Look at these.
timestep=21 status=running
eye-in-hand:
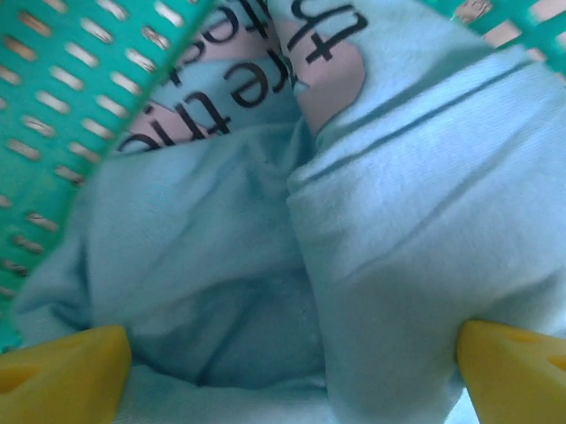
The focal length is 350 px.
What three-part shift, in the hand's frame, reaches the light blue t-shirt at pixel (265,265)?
0.8 cm to the left, then 1.0 cm up, then 2.1 cm forward.
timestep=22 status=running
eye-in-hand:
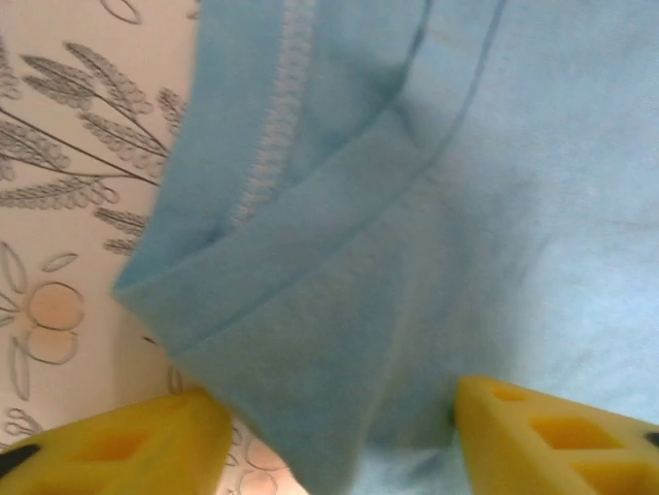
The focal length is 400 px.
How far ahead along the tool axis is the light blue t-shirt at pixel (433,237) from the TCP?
1.8 cm.
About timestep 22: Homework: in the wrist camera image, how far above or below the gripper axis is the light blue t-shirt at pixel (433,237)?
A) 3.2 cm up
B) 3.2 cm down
A
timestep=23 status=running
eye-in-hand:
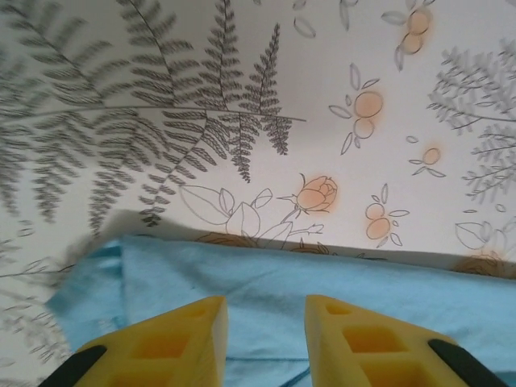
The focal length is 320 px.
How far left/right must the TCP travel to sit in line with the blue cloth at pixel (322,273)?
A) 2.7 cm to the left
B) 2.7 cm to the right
B
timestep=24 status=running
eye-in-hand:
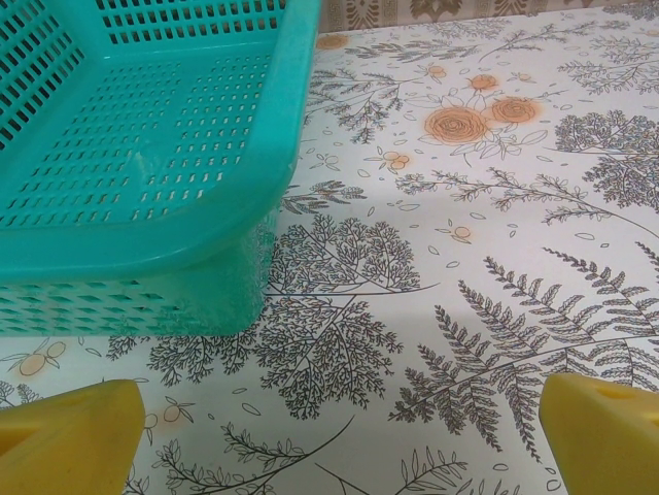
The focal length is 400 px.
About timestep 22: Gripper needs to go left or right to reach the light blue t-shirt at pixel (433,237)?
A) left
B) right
B
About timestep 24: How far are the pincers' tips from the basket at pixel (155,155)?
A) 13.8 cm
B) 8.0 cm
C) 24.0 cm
C
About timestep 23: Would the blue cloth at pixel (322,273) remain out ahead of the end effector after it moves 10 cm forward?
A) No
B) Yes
A
